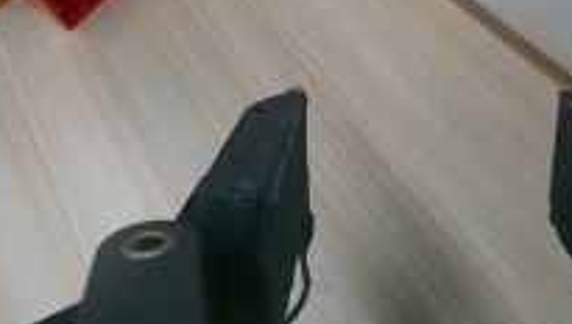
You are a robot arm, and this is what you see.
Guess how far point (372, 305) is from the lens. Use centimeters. The depth is 13.0 centimeters.
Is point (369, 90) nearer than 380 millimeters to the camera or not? yep
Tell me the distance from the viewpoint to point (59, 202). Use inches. Depth: 6.4 inches.
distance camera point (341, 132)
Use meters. The camera is 0.150 meters from point (341, 132).
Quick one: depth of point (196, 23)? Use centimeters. Around 17.8 centimeters.
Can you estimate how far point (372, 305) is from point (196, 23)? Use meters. roughly 0.096 meters
